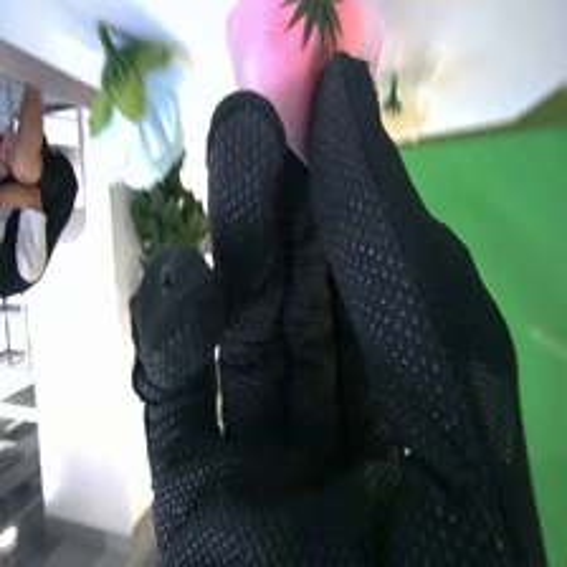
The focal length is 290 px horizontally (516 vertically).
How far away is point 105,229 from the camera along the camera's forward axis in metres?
2.661

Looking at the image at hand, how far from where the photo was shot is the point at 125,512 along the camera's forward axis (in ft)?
9.110

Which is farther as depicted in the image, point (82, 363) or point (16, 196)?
point (82, 363)

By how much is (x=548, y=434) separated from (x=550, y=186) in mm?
500

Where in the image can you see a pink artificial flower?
(272, 51)

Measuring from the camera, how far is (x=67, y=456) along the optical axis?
282.8cm

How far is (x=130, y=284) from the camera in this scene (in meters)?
2.909

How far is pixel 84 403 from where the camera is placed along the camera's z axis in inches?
109.30

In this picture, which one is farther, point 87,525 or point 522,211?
point 87,525

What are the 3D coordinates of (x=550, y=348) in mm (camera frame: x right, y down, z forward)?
(930, 132, 999)

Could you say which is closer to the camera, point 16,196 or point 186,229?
point 16,196

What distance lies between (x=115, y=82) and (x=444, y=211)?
3.876ft

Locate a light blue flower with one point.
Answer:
(150, 127)

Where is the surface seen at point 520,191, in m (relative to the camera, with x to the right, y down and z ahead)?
(0.811, -0.177, 0.983)

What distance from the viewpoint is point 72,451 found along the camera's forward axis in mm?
2818

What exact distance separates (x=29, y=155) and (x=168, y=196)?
4.734ft

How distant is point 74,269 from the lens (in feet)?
8.933

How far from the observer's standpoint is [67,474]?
9.310 feet

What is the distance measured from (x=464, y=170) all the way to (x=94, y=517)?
348.0 centimetres
